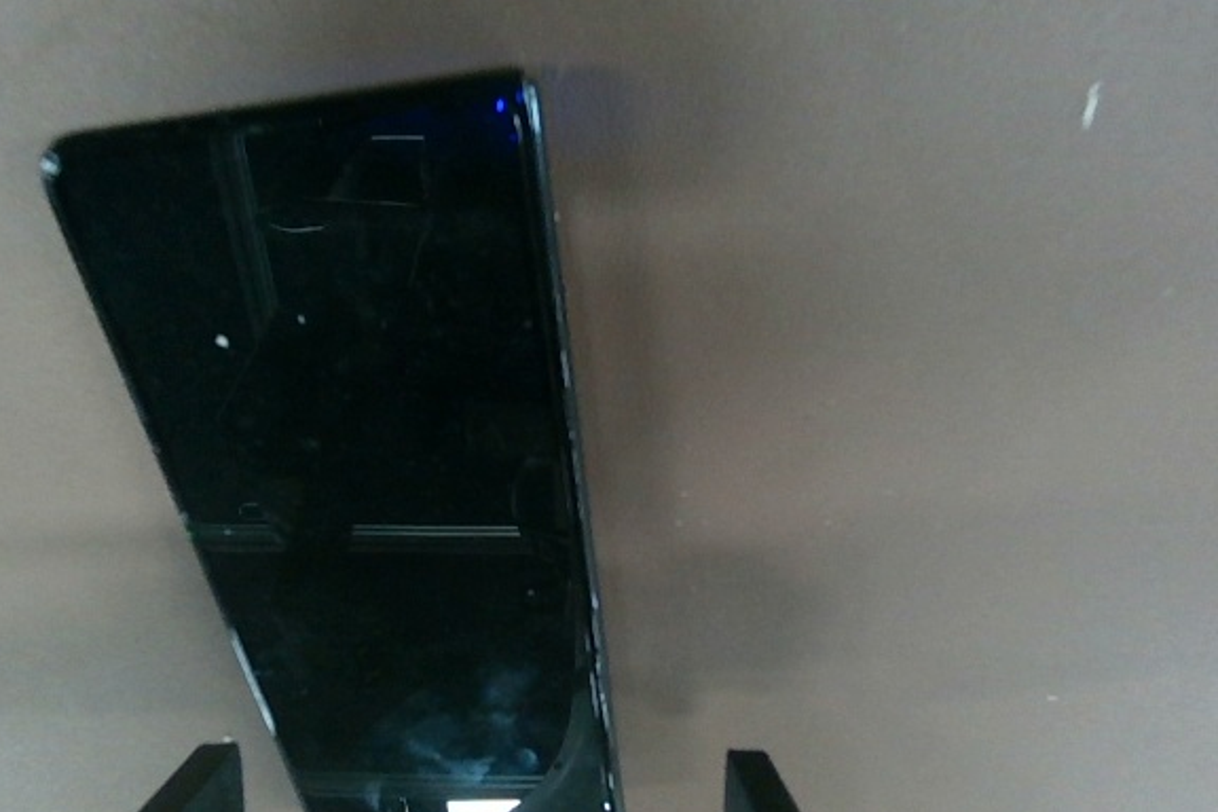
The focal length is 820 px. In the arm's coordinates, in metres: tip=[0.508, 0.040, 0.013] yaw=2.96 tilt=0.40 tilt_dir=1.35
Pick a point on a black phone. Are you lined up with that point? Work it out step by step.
Black phone: at (322, 278)
Where the gripper would land: (494, 746)
Error right in the picture: about -0.020 m
Error up in the picture: about 0.100 m
Picture right, in the arm's axes = (cos(yaw), sin(yaw)) = (cos(2.96), sin(2.96)) = (-0.984, 0.181)
Picture up, in the arm's axes = (-sin(yaw), cos(yaw)) = (-0.181, -0.984)
Move = error right * picture right + error up * picture up = -0.020 * (-0.984, 0.181) + 0.100 * (-0.181, -0.984) = (0.002, -0.102) m
New position = tip + move = (0.508, 0.040) + (0.002, -0.102) = (0.510, -0.062) m
Length of the move = sqrt(0.002^2 + (-0.102)^2) = 0.102 m
Lined up (within 0.02 m)? 0.102 >= 0.02, so no
